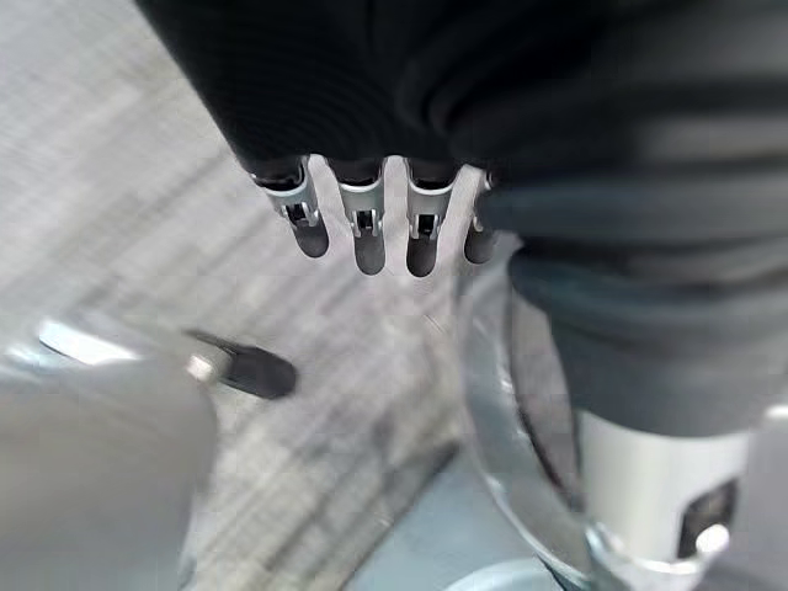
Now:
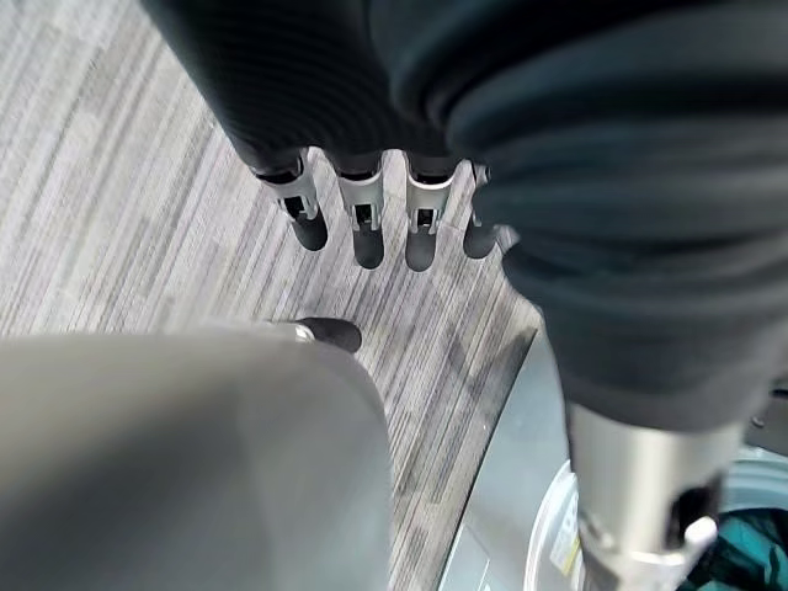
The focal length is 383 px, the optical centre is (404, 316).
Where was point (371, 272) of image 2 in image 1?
[332, 326]
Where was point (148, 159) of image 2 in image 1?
[164, 144]
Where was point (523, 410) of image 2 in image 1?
[430, 519]
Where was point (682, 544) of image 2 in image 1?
on the gripper
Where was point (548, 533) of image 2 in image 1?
out of view
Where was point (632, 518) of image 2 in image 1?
on the gripper
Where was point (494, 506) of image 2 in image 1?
out of view
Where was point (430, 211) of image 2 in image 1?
on the gripper
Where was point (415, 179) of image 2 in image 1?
on the gripper
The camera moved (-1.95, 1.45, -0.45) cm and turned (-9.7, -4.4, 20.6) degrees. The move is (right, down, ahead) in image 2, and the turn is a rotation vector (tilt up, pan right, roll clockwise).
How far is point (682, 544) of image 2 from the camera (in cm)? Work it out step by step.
In image 1: it moves with the camera, so can't triangulate
Depth by eye: about 8.0 cm
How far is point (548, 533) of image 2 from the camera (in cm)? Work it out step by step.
In image 1: out of view, so can't triangulate
Depth by eye: about 47.1 cm
